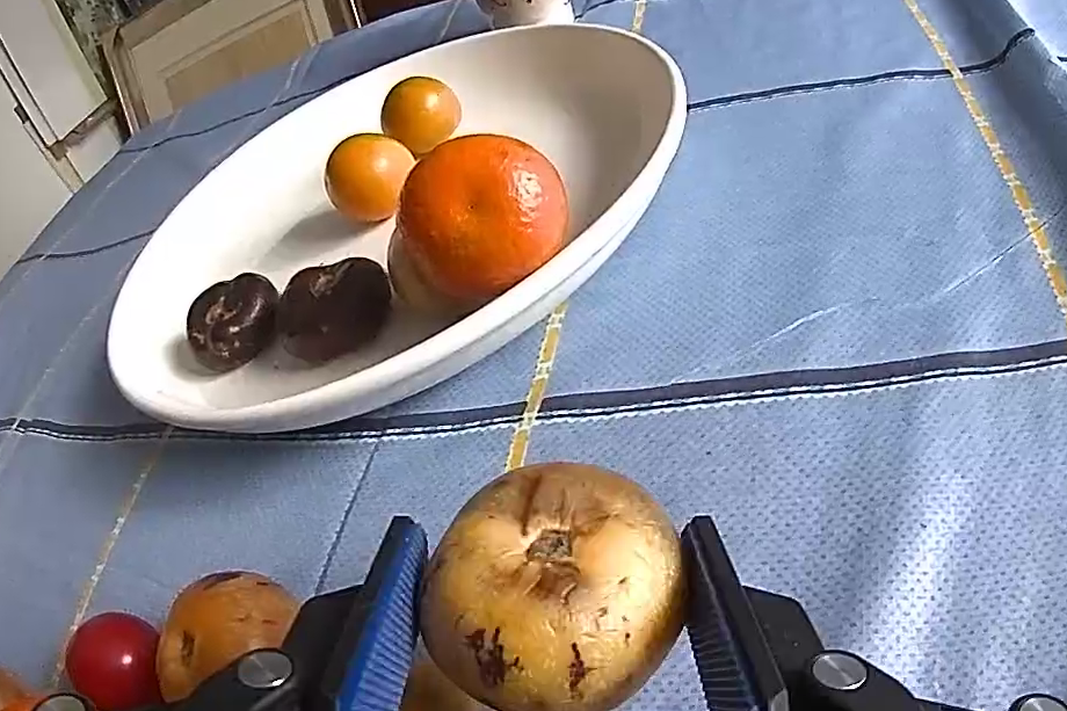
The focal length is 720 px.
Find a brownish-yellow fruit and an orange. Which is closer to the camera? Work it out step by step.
Brownish-yellow fruit: pixel (553, 587), depth ≈ 10.4 cm
Orange: pixel (483, 215), depth ≈ 18.1 cm
Comparison: 10.4 < 18.1
Closer to the camera: brownish-yellow fruit
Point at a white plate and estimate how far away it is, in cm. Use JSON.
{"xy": [593, 95], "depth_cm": 30.2}
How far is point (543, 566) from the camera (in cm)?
10.6
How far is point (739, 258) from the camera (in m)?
0.222
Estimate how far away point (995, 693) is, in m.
0.111
